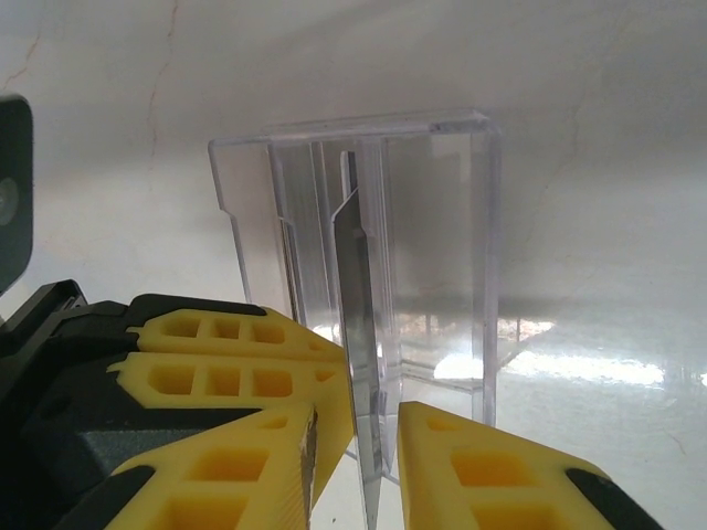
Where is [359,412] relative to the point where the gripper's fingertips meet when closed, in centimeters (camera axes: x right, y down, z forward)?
(0.1, 0.6, 2.3)

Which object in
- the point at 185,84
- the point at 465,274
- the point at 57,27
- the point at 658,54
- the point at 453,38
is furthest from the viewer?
the point at 57,27

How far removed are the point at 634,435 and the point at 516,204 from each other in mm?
88

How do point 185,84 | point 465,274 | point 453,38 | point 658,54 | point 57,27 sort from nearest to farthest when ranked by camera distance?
point 658,54
point 453,38
point 465,274
point 185,84
point 57,27

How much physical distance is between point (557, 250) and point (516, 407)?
0.214 feet

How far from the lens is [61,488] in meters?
0.098

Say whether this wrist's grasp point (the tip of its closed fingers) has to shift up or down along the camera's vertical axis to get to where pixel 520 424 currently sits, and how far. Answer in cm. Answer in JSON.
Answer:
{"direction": "down", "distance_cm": 2.8}

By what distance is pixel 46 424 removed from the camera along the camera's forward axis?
91mm

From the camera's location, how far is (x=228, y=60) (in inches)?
7.32

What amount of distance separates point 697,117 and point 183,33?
0.645 feet

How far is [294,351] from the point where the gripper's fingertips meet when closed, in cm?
3.6

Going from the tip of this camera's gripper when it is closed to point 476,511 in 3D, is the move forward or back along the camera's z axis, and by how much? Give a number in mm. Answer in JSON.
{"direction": "back", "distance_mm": 37}

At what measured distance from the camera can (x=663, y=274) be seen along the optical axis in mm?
126

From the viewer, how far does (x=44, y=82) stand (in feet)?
0.880

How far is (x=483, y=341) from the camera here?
164 millimetres

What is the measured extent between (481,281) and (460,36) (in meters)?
0.081

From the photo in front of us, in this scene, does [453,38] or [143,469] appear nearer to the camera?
[143,469]

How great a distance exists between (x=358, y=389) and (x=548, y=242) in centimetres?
7.8

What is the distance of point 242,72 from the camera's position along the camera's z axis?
0.184 metres

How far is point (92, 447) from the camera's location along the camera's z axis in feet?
0.298

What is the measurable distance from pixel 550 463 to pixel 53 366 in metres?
0.116

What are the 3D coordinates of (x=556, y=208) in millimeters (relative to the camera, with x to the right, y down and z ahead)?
(64, -18, 136)

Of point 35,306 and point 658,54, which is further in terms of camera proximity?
point 35,306

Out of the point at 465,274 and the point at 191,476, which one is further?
the point at 465,274

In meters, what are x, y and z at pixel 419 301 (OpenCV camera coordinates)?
(0.027, 0.015, 0.174)

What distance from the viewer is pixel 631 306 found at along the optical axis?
13.3cm

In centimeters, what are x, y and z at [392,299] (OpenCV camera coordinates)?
(1.7, 1.4, 18.0)
